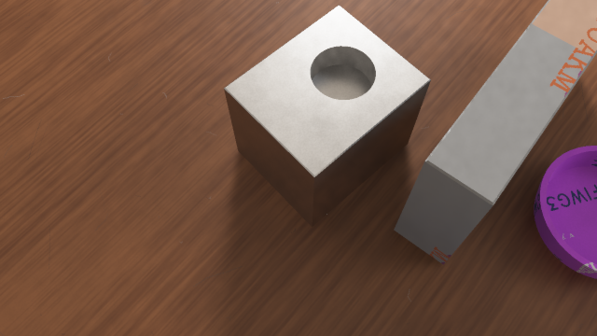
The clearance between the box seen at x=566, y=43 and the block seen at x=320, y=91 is 0.02 meters.
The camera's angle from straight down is 26°.
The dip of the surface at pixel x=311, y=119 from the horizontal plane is 0°.
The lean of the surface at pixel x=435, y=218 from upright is 0°.
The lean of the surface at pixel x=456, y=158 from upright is 90°.
